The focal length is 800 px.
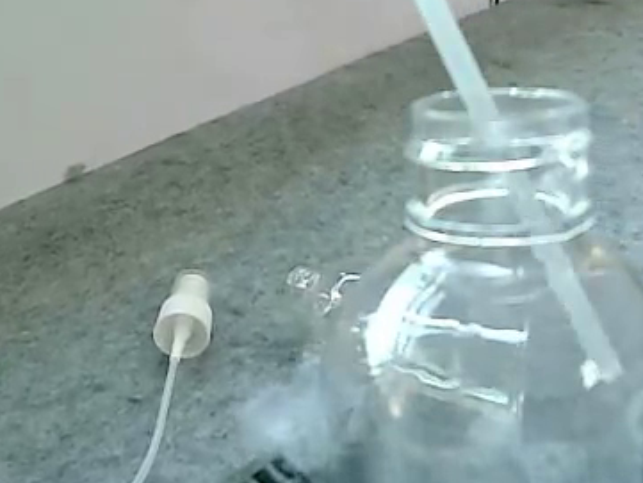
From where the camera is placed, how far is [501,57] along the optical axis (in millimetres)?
583

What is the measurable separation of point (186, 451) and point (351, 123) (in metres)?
0.276

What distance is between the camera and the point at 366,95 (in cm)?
55.1

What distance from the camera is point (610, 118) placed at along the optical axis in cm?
47.8

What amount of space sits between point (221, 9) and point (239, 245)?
18.8cm

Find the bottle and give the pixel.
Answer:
(494,410)

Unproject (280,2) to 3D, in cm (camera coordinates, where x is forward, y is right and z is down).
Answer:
(55.1, -2.6, -15.7)

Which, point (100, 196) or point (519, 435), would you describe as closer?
point (519, 435)

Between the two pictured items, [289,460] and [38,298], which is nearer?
[289,460]

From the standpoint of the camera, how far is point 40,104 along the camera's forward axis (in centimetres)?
47.2

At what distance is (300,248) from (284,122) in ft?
0.502

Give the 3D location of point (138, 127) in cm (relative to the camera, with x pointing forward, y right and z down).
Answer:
(51.4, -11.1, -6.9)

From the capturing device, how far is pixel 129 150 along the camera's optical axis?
0.516 m

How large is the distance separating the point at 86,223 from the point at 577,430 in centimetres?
38.9

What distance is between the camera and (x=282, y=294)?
368 millimetres

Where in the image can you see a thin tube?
[447,18]

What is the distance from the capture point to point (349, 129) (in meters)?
0.509

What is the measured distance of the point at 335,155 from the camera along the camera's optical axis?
0.481 meters

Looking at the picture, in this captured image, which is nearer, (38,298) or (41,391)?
(41,391)
